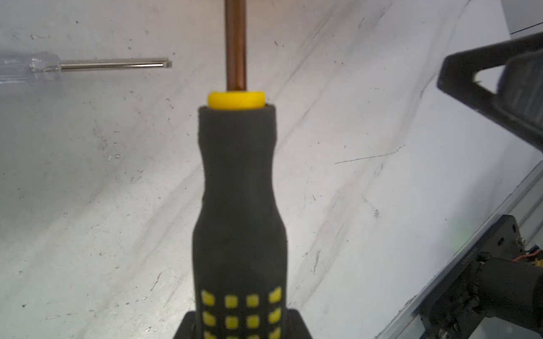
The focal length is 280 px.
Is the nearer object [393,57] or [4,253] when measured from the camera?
[4,253]

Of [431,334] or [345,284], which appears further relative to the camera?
[431,334]

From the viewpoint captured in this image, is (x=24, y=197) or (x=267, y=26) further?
(x=267, y=26)

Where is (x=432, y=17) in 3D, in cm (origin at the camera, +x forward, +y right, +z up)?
(34.3, 17.9, 16.2)

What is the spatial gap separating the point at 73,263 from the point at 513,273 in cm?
41.9

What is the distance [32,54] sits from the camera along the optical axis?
15.4 centimetres

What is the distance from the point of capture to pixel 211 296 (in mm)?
59

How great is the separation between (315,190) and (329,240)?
46 millimetres

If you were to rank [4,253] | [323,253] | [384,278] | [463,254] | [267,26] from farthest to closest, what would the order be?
[463,254] → [384,278] → [323,253] → [267,26] → [4,253]

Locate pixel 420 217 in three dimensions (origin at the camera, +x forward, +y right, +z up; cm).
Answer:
(33.2, 15.8, -4.8)

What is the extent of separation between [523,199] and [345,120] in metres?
0.32

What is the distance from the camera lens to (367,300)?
0.966ft

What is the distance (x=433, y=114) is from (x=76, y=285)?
374 millimetres

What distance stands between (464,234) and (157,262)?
35.5 centimetres

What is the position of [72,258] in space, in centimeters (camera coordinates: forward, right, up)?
(16.7, -12.7, -5.3)

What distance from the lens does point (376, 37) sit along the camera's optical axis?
11.80 inches

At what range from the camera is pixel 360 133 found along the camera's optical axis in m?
0.29

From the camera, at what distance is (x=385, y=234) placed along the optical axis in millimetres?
306

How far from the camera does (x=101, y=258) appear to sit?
17.5cm

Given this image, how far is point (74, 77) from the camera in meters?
0.17

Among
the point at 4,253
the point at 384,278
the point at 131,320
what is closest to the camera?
the point at 4,253

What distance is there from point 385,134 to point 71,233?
0.29m

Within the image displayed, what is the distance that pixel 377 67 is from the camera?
11.83 inches
